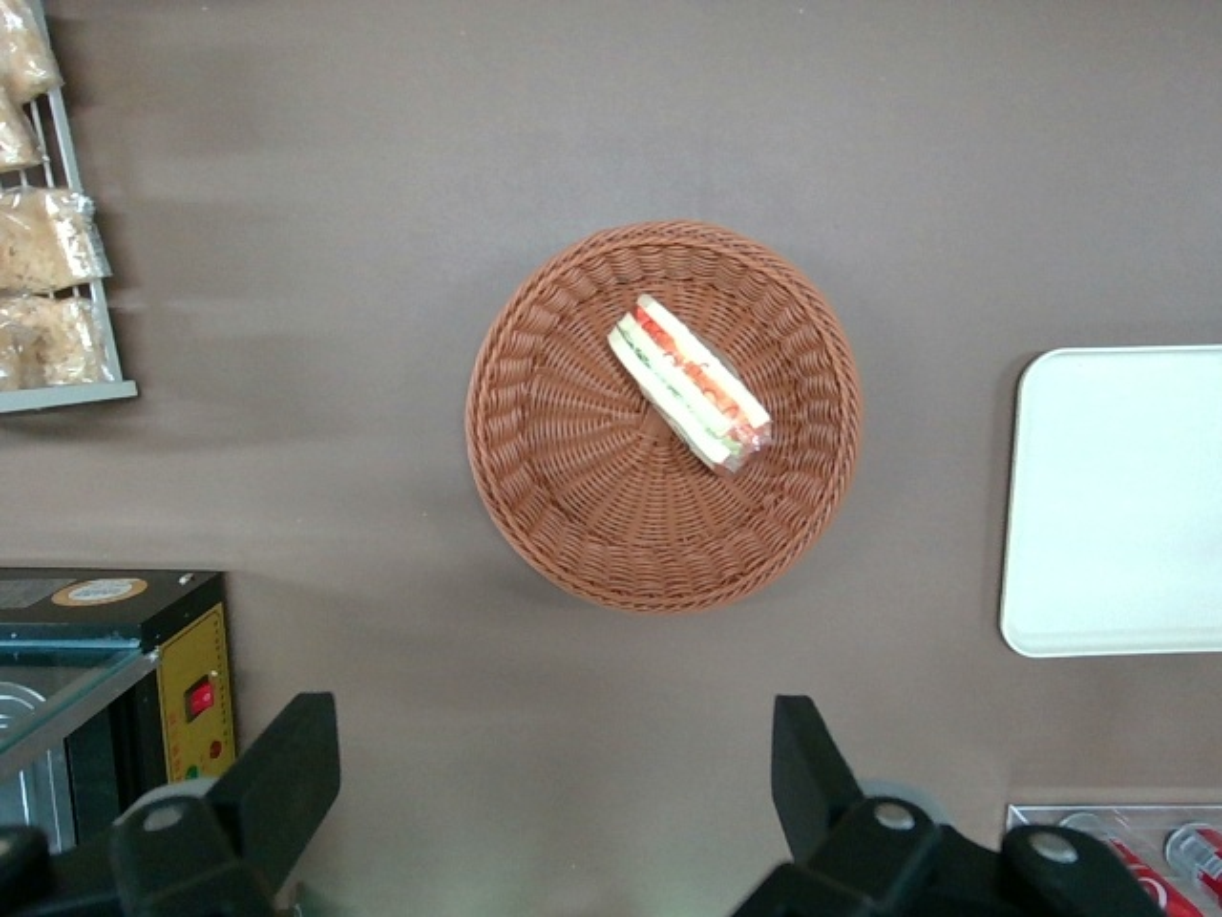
How far is the basket at <587, 482> located from the tray at <1114, 539> (cm)?
Approximately 45.2 cm.
Can you tell how far the tray at <1114, 539> is from the camera (cm)?
The tray at <1114, 539> sits about 62.8 cm away.
Estimate the basket's real width, not how big it looks in the image. I need it in cm.
Probably around 29.1 cm.
